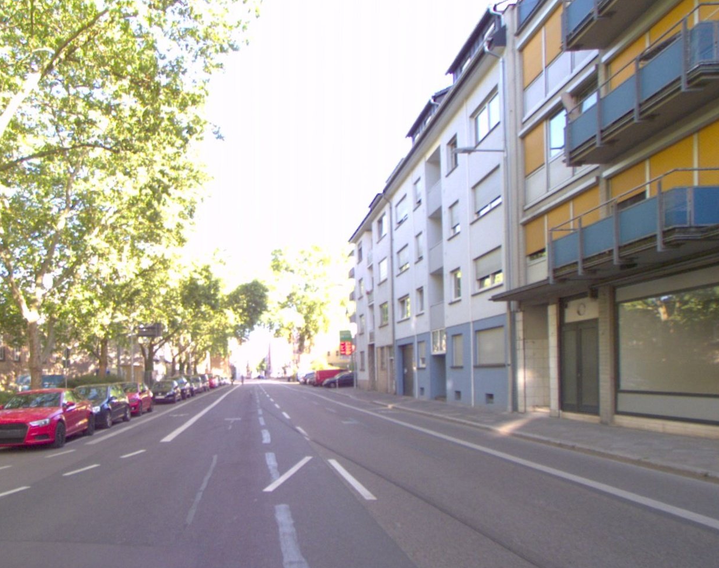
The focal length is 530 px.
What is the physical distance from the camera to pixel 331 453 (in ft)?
35.2

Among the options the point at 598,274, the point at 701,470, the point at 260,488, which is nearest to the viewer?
the point at 260,488

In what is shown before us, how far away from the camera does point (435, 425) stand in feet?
56.3

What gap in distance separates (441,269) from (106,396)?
16192 mm

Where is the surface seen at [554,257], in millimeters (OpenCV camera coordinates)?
(4338, -493, 14213)

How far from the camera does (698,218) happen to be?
10.8m

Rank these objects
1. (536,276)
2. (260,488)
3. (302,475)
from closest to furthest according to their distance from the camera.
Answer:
(260,488)
(302,475)
(536,276)

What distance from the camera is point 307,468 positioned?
890 centimetres

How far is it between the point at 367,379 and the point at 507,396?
22354 millimetres

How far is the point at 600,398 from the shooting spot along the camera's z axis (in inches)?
581

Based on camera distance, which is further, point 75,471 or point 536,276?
point 536,276

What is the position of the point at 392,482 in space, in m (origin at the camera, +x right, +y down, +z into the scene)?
(0.46, 2.99, 7.92)

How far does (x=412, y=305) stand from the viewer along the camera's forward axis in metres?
30.4

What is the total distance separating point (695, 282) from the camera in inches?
487

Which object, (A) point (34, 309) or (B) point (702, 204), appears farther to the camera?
(A) point (34, 309)

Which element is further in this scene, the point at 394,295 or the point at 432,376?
the point at 394,295

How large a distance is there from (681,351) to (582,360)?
80.9 inches

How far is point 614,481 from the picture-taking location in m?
8.79

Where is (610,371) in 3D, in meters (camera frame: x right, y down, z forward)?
(5.83, 2.27, 14.35)

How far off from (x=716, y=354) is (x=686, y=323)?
3.41 ft

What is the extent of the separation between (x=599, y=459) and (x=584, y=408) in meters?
4.90

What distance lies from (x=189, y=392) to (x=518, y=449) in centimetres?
2808

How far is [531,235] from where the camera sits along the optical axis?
18582 mm
